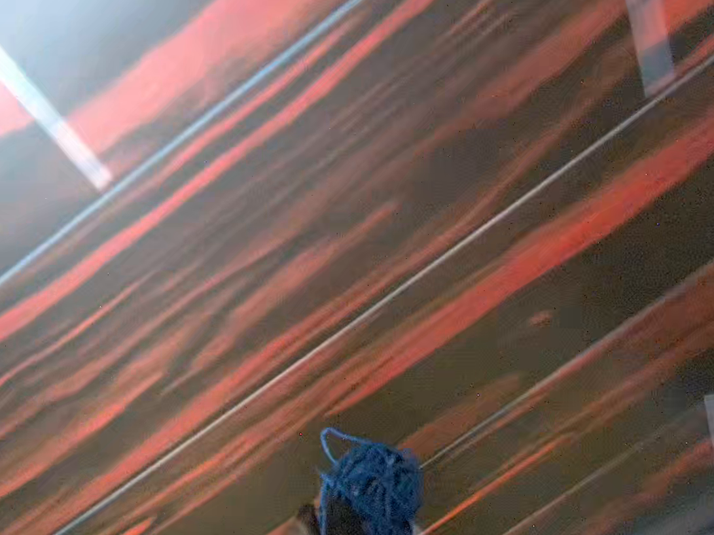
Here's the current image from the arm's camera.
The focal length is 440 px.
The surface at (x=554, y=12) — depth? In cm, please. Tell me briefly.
Looking through the camera, the surface at (x=554, y=12) is about 19.4 cm away.
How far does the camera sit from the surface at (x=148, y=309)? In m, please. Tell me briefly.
From the lens, the surface at (x=148, y=309) is about 0.196 m away.
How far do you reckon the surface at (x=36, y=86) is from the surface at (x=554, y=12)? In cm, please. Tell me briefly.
Taking depth into account, the surface at (x=36, y=86) and the surface at (x=554, y=12) are 20.6 cm apart.
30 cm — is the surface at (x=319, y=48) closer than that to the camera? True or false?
true
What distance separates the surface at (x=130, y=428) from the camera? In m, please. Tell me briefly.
The distance from the camera to the surface at (x=130, y=428) is 0.213 m.
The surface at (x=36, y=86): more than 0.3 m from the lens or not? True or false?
false
